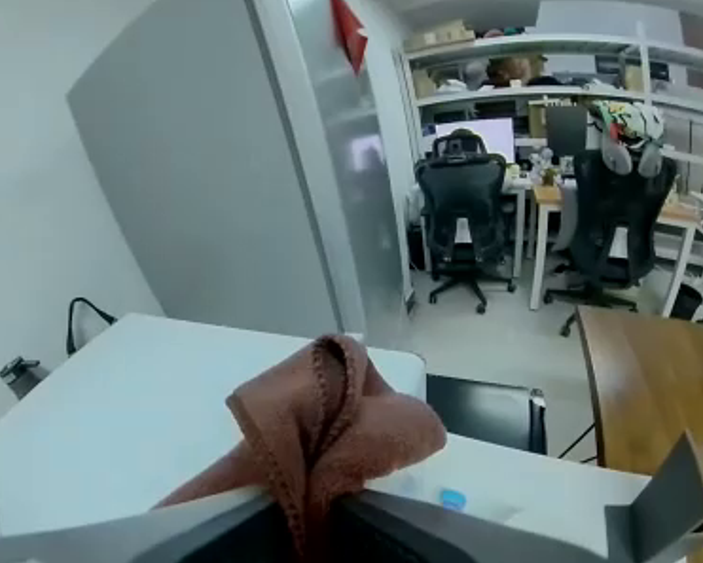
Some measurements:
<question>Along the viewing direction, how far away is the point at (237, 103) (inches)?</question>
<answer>Around 16.0 in.</answer>
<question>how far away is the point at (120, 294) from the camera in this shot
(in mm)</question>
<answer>666 mm.</answer>
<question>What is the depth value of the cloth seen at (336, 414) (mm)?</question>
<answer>Close to 94 mm.</answer>
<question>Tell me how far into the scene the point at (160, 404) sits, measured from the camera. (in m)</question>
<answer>0.186 m from the camera.</answer>
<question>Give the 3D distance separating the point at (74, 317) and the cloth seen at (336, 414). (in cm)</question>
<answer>It's about 84.6 cm.</answer>
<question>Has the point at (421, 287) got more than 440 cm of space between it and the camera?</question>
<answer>no</answer>
